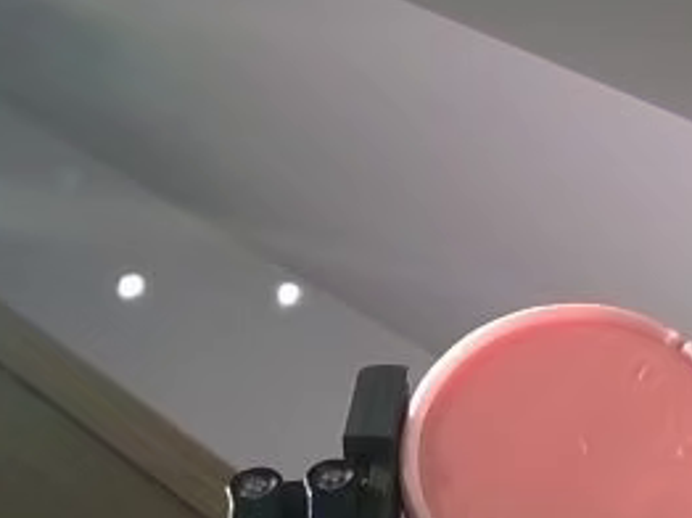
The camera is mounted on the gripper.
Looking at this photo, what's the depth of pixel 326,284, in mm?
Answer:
1354 millimetres
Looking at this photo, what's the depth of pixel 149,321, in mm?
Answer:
1489 millimetres
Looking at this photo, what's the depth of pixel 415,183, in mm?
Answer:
1031 millimetres
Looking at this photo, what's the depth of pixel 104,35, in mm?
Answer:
1308 millimetres
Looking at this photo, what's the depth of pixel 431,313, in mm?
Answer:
1206 millimetres
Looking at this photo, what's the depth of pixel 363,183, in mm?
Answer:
1107 millimetres
